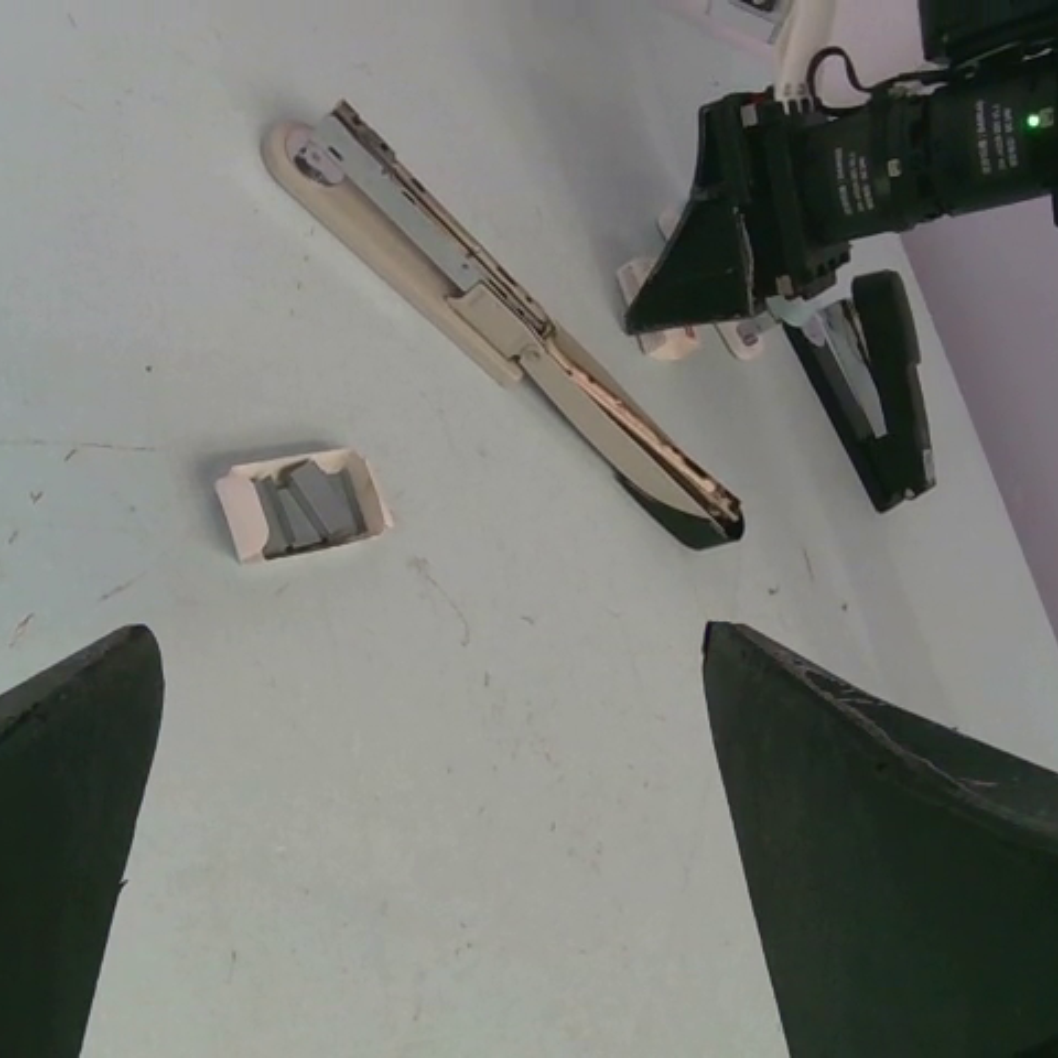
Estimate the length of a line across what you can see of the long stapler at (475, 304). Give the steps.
Actual span ≈ 27.8 cm
Edges: (295, 124), (716, 545)
Span in the image = √((716 − 295)² + (545 − 124)²) = 595 px
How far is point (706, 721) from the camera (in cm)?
44.7
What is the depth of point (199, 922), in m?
0.280
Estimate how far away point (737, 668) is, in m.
0.133
